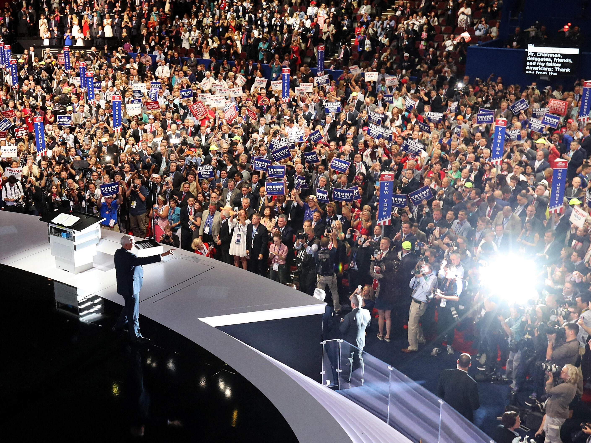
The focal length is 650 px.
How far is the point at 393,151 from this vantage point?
1306cm

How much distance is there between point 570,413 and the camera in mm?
6879

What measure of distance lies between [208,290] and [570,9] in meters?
17.4

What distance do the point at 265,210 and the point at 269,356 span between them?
13.6 ft

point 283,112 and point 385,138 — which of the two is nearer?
point 385,138

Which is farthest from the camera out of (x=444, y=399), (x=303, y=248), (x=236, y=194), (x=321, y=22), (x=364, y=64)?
(x=321, y=22)

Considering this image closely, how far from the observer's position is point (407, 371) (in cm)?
866

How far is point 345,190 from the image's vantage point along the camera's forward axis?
34.8ft

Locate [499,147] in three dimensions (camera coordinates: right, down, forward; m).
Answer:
(3.86, -1.41, 12.19)

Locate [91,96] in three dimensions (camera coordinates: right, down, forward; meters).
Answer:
(-6.50, -3.98, 20.72)

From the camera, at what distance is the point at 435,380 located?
8423mm

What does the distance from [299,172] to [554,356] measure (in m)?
6.31

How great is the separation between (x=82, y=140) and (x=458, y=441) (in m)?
13.1

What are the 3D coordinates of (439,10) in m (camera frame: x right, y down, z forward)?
(4.86, -7.10, 21.68)

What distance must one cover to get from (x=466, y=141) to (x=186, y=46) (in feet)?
49.4

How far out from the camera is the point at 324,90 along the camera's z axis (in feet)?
62.8

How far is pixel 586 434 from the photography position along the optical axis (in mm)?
7030

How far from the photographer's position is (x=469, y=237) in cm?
1008

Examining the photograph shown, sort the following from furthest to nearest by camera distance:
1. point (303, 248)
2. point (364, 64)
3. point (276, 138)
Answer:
point (364, 64), point (276, 138), point (303, 248)

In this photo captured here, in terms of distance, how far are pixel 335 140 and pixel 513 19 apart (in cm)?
956

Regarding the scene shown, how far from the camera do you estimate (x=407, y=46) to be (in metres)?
20.2

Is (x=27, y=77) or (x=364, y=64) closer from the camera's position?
(x=364, y=64)

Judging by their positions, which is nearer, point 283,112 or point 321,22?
point 283,112
